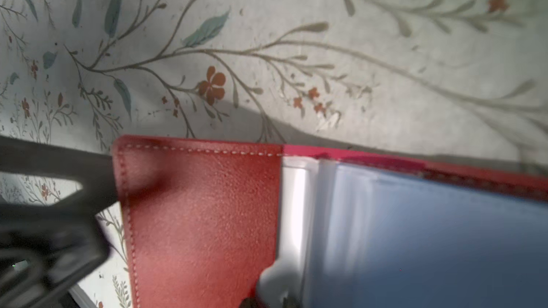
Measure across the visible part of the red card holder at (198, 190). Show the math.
Physical size: about 5.5 cm
Edges: (127, 258), (266, 267)
Apparent size = sqrt((266 - 127)^2 + (267 - 258)^2) = 139 px
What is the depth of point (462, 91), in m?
0.063
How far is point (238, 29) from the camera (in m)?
0.097
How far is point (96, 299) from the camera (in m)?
0.200
